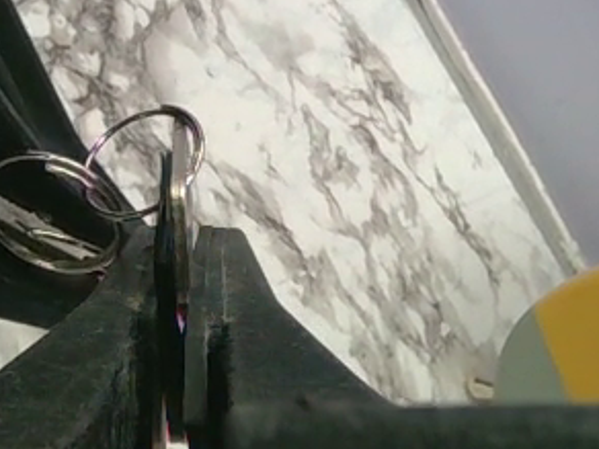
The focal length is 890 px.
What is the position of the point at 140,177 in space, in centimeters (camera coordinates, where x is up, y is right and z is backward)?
(3.1, -10.4, -57.3)

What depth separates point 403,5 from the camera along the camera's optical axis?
30.54 inches

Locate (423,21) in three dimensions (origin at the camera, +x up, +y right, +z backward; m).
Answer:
(0.180, 0.109, -0.783)

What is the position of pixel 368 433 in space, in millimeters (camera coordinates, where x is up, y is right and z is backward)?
(-8, 3, -35)

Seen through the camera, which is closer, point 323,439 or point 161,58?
point 323,439

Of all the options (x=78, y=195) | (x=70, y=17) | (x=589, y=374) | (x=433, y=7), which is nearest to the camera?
(x=78, y=195)

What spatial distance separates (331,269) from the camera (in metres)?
0.622

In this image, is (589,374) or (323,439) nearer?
(323,439)

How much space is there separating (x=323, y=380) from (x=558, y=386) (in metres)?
0.506

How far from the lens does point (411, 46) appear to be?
76.0 centimetres

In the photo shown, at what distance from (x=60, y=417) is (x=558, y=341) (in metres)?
0.518

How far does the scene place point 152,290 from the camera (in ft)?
0.372

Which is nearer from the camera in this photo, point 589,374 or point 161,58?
point 589,374

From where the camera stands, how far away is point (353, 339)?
2.004ft

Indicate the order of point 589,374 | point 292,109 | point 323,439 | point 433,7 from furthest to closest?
point 433,7 → point 292,109 → point 589,374 → point 323,439

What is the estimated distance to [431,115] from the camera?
737 millimetres

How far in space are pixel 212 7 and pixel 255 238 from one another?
18.8cm

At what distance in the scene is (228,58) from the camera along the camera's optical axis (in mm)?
650

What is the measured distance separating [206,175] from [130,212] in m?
0.446

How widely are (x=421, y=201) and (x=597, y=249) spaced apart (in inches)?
6.67

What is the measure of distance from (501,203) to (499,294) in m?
0.081

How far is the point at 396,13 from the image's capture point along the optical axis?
0.766 metres

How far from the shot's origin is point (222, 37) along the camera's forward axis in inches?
25.80
